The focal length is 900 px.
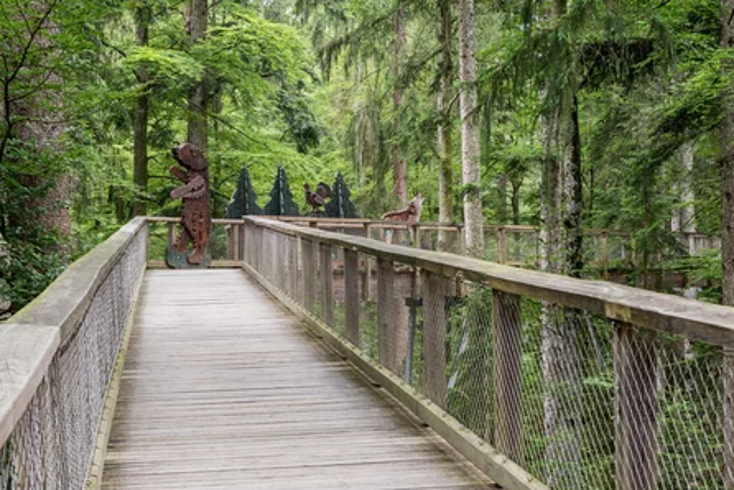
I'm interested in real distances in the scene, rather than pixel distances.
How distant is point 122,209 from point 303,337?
15736 mm

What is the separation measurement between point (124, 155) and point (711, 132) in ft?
58.7

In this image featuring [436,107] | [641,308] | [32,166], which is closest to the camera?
[641,308]

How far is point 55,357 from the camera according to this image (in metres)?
3.18

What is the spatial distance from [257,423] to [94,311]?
1.47m

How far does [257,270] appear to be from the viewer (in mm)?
16377

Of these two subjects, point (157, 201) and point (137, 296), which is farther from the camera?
point (157, 201)

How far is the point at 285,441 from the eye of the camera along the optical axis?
5.60 m

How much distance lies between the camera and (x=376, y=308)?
775 centimetres

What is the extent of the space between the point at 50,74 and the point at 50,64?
0.46 m

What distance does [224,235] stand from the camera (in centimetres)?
2267

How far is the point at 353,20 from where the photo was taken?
27588mm

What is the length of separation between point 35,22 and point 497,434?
5.45 metres

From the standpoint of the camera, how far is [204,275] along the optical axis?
672 inches

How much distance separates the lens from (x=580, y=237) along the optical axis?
1263 cm

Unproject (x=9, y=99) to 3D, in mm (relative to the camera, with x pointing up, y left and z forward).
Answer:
(1279, 3138, 7791)

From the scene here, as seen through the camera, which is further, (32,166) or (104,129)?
(104,129)

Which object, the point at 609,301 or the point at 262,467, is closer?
the point at 609,301

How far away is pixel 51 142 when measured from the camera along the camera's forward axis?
31.0 feet

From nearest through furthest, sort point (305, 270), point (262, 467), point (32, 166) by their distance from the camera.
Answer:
point (262, 467)
point (32, 166)
point (305, 270)

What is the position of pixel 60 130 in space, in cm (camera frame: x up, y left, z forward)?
(126, 336, 975)

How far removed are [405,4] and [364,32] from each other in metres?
1.96

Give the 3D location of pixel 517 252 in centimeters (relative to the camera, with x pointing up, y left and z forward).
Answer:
(-18, -357, 2167)
